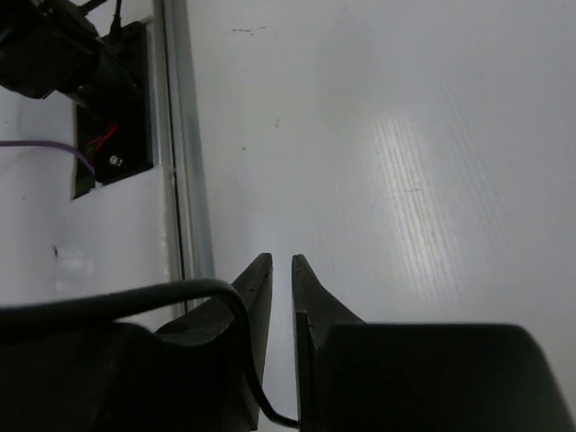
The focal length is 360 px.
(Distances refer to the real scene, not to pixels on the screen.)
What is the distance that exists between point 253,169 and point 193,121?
0.097m

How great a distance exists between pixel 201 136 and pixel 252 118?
0.189ft

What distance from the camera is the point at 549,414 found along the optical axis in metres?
0.028

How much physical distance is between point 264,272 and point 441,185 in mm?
207

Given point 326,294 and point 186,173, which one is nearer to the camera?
point 326,294

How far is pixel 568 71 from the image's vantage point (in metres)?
0.268

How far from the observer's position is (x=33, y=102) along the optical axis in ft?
1.569

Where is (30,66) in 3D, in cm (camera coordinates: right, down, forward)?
(-21.2, -12.3, 30.0)

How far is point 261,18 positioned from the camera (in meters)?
0.386

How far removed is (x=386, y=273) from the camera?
276mm

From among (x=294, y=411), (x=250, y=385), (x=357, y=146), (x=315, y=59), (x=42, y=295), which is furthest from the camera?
(x=42, y=295)

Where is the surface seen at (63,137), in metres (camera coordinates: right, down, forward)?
(-0.273, -0.096, 0.441)

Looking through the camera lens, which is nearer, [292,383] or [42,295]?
[292,383]

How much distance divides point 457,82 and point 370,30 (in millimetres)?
98

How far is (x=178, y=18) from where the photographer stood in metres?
0.435

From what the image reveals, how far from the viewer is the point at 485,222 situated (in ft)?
0.858

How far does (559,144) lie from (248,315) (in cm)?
27.9

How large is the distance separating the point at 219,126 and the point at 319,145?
111mm

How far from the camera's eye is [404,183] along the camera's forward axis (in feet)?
0.950

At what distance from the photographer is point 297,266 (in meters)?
0.127

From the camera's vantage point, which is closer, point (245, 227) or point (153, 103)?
point (245, 227)

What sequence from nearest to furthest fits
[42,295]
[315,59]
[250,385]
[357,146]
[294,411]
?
[250,385]
[294,411]
[357,146]
[315,59]
[42,295]

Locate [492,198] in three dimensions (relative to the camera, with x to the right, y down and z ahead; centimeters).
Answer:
(15.2, -1.3, 26.4)
